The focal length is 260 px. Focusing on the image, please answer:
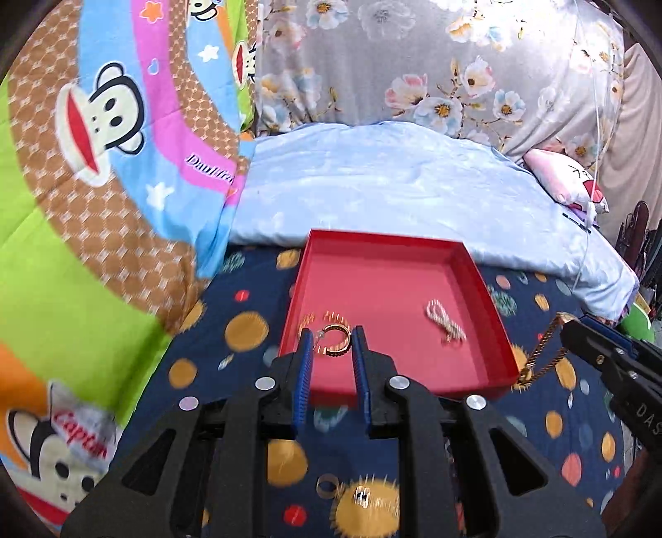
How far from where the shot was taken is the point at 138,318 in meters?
0.229

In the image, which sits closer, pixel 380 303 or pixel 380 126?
pixel 380 303

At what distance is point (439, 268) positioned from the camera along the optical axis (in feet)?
1.266

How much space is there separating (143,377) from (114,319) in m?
0.075

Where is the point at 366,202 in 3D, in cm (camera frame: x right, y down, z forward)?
(6.8, -12.6, 47.2)

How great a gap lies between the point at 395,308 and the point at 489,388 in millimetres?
162

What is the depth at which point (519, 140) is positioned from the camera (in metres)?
0.815

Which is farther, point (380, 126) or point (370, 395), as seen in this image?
point (380, 126)

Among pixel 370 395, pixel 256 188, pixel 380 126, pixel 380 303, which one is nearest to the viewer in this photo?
pixel 370 395

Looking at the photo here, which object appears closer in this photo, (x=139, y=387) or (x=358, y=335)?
(x=358, y=335)

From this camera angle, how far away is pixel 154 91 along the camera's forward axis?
1.019ft

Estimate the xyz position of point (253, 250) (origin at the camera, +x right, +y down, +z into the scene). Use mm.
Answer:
(-130, -32, 413)

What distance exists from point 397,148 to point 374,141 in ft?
0.315

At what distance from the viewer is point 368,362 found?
90mm

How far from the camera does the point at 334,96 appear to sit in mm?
890

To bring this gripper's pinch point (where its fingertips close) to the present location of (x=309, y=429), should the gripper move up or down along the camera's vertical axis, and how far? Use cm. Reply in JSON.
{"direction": "down", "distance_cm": 11.5}

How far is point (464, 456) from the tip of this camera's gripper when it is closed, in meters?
0.090

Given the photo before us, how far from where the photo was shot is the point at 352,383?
0.242 metres

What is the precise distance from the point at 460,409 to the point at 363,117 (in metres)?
1.141

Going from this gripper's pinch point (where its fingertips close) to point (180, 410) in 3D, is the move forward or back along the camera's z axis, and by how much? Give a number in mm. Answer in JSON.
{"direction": "back", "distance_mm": 76}

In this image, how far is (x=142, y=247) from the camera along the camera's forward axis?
0.287 m

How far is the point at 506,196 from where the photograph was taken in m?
0.605

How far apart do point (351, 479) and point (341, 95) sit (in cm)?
115.7

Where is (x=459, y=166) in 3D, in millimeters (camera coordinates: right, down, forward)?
(444, -352, 750)

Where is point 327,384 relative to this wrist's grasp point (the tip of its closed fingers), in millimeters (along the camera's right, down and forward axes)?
(-3, 82, 110)

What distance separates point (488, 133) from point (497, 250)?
0.871 m

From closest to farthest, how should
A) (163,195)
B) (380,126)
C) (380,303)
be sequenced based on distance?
1. (380,303)
2. (163,195)
3. (380,126)
